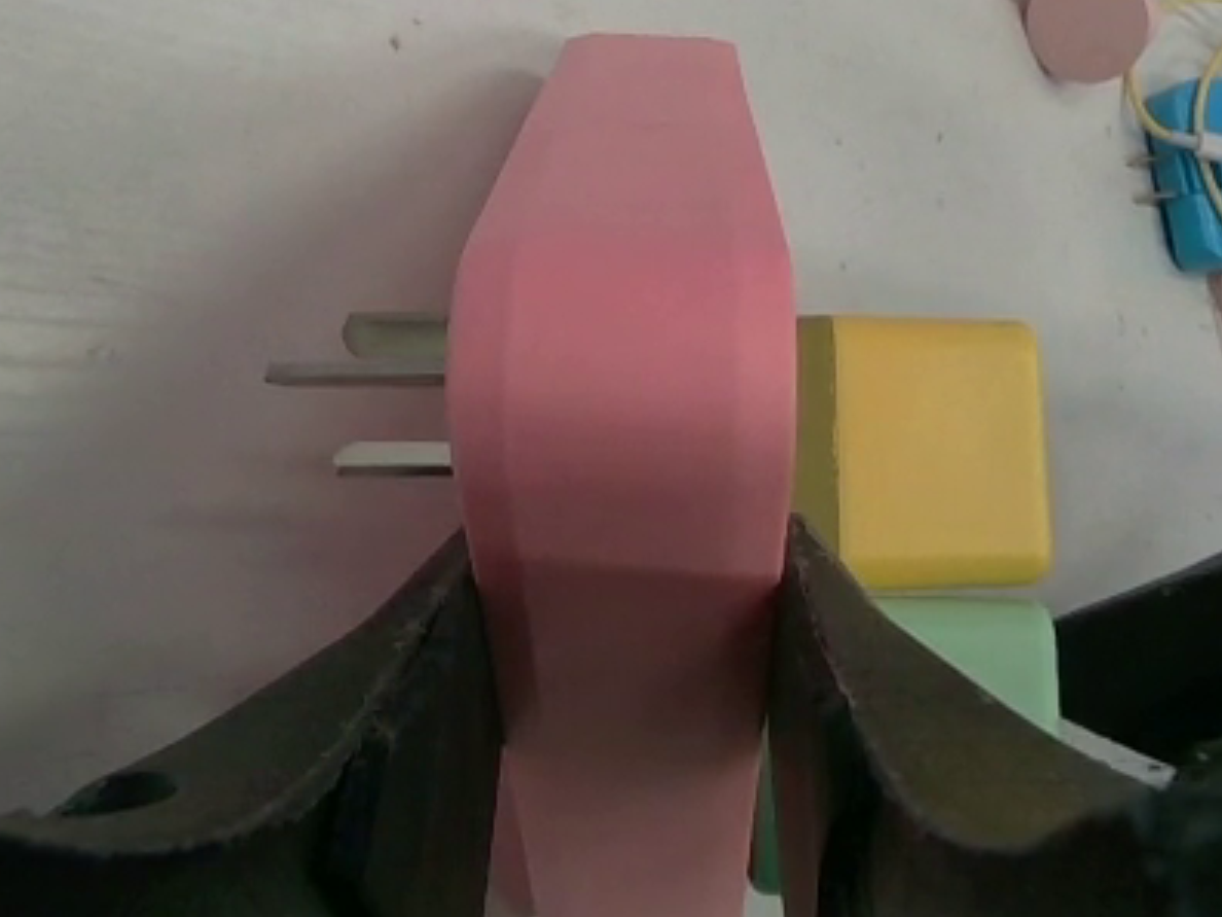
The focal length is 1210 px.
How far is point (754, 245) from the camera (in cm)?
11.1
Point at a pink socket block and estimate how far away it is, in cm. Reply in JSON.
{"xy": [618, 399], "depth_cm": 10.4}
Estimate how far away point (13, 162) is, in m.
0.158
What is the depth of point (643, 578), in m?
0.115
